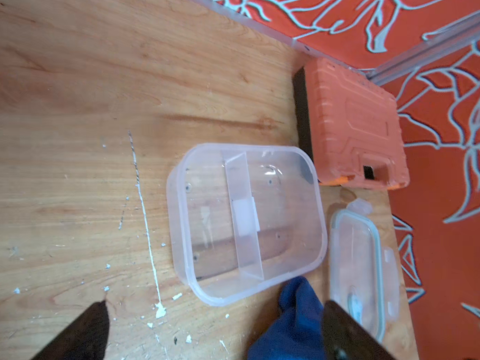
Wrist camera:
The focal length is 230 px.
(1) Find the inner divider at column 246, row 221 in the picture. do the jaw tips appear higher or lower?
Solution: Lower
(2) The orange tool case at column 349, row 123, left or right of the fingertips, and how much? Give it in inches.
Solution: Right: 8.9 inches
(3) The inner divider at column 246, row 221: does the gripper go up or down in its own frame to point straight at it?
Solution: Down
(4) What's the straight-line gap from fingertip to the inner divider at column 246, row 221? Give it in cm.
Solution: ~21.6 centimetres
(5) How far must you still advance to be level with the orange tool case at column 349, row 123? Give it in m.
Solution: ~0.317 metres
